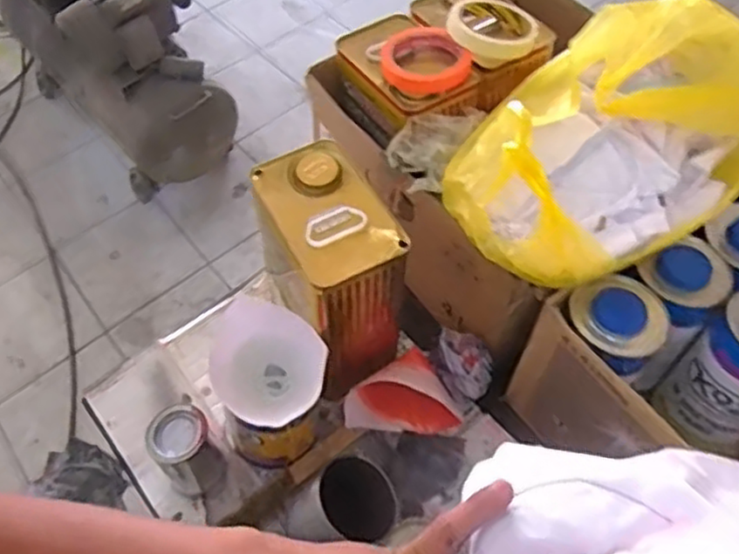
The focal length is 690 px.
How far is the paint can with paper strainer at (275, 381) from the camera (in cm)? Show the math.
Edges: (261, 297), (262, 468)
True size ≈ 18.0 cm
Size in the image = sqrt((262 - 261)^2 + (468 - 297)^2) = 171 px
Distance = focal length * true size / size in the image = 690 * 18.0 / 171 = 72.6 cm
